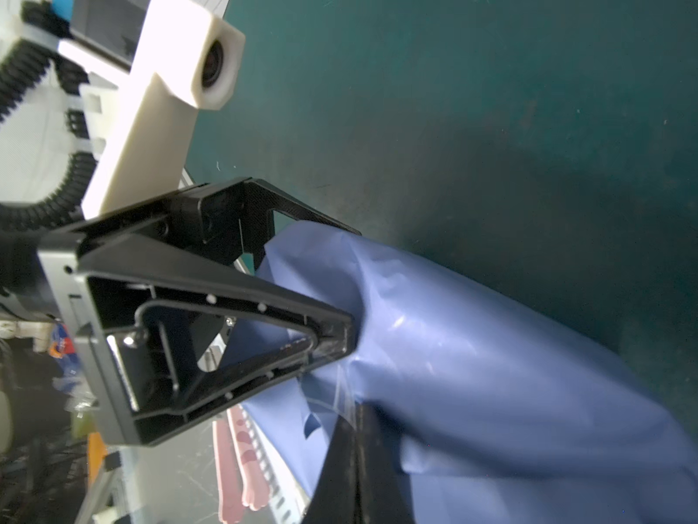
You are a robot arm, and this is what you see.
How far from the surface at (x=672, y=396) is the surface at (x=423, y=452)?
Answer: 14.8 cm.
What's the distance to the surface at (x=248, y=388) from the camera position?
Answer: 10.6 cm.
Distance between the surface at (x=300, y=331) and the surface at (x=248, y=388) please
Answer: 2.6 cm.
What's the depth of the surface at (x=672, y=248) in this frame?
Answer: 14.4 cm.
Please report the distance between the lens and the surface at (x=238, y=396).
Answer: 10.5 cm.
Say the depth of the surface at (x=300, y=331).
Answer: 10.9 cm.
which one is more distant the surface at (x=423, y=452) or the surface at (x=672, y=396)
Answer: The surface at (x=672, y=396).
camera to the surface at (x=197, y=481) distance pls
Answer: 41.1 cm.
